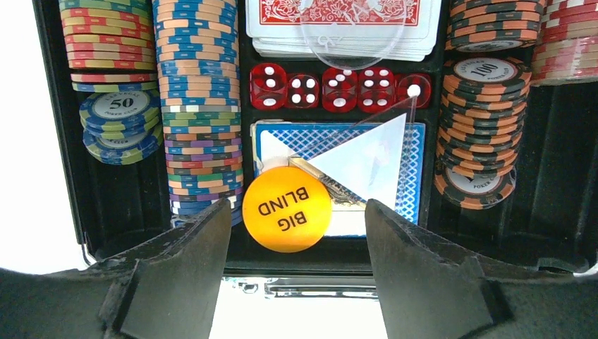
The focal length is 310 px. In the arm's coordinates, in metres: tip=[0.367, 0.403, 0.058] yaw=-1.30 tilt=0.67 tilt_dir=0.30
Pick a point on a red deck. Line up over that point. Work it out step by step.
Red deck: at (275, 28)
Spot straight below the gripper: (298, 199)
Gap right in the picture ~ -0.011 m
Gap up in the picture ~ 0.083 m
Picture right, in the arm's axes = (cos(yaw), sin(yaw)) = (cos(-1.30), sin(-1.30)) = (0.267, -0.964)
Picture up, in the arm's axes = (-sin(yaw), cos(yaw)) = (0.964, 0.267)
Move = gap right * picture right + gap up * picture up = -0.011 * (0.267, -0.964) + 0.083 * (0.964, 0.267) = (0.077, 0.033) m
New position = tip + move = (0.367, 0.403) + (0.077, 0.033) = (0.444, 0.436) m
Distance to move = sqrt(0.077**2 + 0.033**2) = 0.084 m
Already lined up (within 0.02 m)? 0.084 >= 0.02, so no
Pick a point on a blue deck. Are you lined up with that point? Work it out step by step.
Blue deck: at (412, 185)
Spot straight below the gripper: (298, 199)
Gap right in the picture ~ 0.061 m
Gap up in the picture ~ 0.005 m
Picture right, in the arm's axes = (cos(yaw), sin(yaw)) = (cos(-1.30), sin(-1.30)) = (0.267, -0.964)
Picture up, in the arm's axes = (-sin(yaw), cos(yaw)) = (0.964, 0.267)
Move = gap right * picture right + gap up * picture up = 0.061 * (0.267, -0.964) + 0.005 * (0.964, 0.267) = (0.021, -0.057) m
New position = tip + move = (0.367, 0.403) + (0.021, -0.057) = (0.388, 0.346) m
Distance to move = sqrt(0.021**2 + (-0.057)**2) = 0.061 m
Lined up (within 0.02 m)? 0.061 >= 0.02, so no
